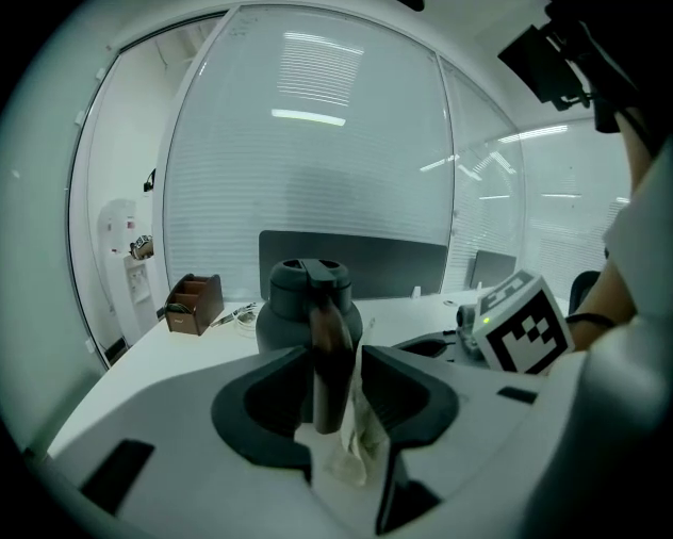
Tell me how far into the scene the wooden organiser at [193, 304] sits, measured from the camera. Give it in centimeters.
32.6
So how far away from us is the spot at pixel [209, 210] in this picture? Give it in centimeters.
44.3
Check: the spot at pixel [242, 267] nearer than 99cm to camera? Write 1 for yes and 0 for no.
1
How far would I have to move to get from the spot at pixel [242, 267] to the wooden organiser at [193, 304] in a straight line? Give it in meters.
0.221
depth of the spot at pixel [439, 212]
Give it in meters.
0.662
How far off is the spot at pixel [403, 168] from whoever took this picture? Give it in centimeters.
57.4
